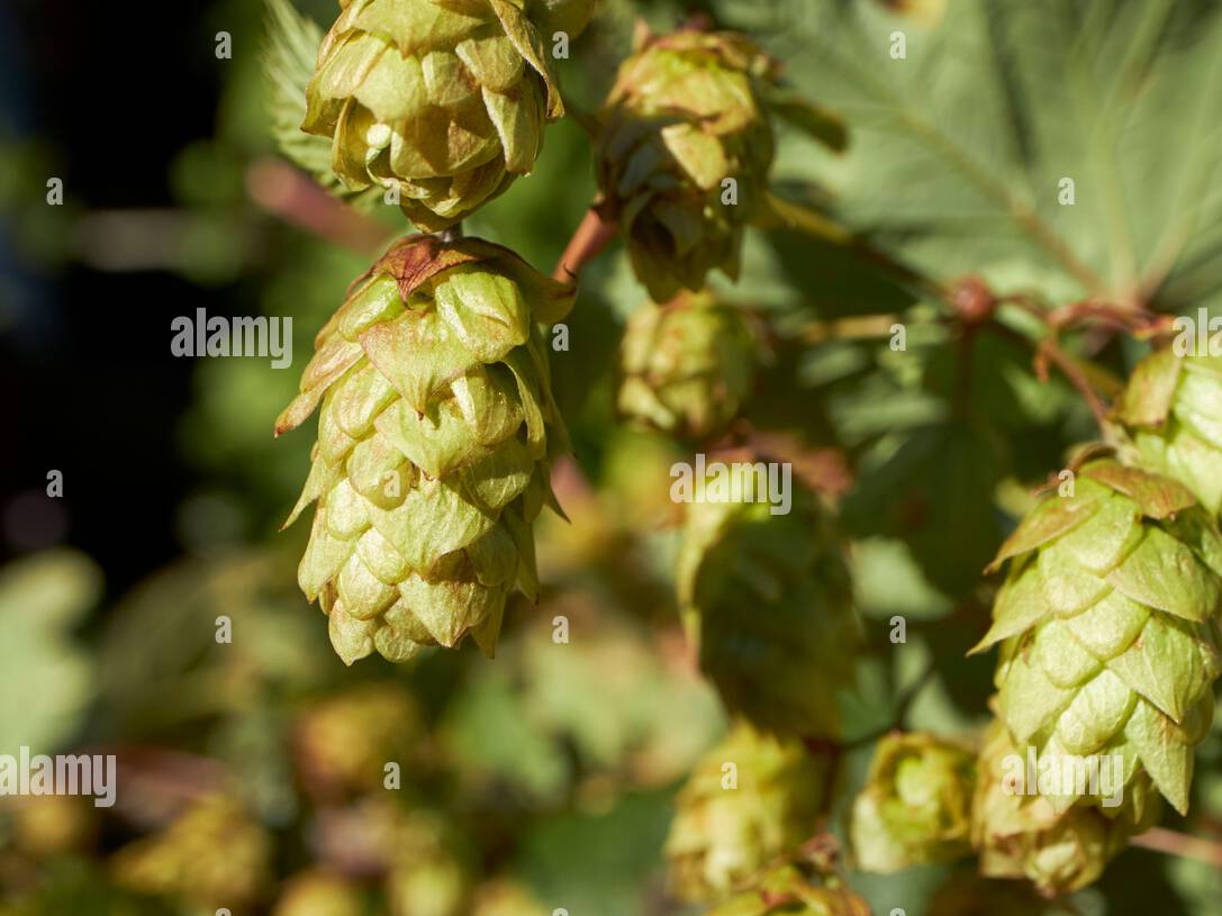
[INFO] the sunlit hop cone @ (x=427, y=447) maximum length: 40 millimetres
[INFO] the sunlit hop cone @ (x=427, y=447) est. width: 26 millimetres
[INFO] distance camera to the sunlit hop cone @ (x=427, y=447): 189 millimetres
